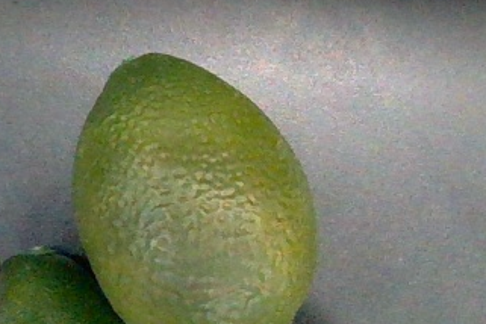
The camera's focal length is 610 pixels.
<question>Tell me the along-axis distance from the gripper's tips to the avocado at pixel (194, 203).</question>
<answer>0.035 m</answer>
